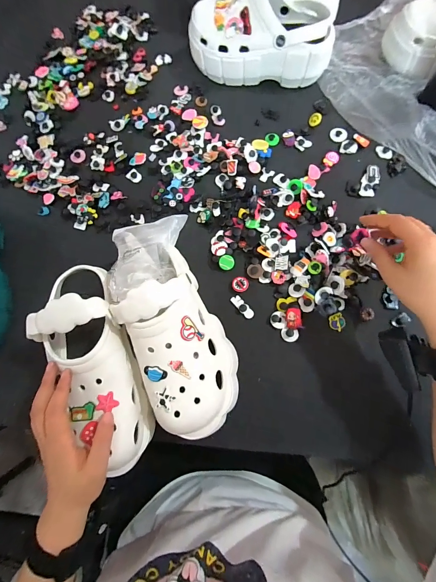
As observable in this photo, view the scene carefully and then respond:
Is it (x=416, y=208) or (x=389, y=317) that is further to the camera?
(x=416, y=208)

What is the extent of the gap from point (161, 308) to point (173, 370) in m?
0.075

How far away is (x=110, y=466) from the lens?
30.7 cm

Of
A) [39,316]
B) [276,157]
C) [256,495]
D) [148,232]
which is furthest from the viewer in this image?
[276,157]

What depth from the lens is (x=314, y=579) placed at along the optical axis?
10.67 inches

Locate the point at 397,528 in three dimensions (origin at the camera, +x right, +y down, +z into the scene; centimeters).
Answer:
(41.6, 54.9, 63.9)

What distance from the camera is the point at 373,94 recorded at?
49.7 cm

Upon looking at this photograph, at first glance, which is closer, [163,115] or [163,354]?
[163,354]

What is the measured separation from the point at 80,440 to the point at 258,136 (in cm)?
53.2

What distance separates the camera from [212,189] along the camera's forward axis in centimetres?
47.4

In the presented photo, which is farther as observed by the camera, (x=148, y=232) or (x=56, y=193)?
(x=56, y=193)

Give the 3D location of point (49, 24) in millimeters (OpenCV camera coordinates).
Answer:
(-355, -561, 583)

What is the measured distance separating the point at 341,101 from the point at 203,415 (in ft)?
1.897

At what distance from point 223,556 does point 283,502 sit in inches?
6.54

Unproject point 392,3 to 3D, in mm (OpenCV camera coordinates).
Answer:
(341, -563, 541)

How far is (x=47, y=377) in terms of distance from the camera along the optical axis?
308mm

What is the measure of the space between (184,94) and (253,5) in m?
0.170

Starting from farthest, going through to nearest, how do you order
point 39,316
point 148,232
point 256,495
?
1. point 256,495
2. point 148,232
3. point 39,316

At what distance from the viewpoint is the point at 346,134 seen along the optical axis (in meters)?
0.482

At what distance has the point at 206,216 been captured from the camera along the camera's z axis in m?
0.450

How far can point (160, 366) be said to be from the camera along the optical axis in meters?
0.322

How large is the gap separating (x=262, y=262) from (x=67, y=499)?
0.378 m

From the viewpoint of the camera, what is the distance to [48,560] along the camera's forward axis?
286 mm
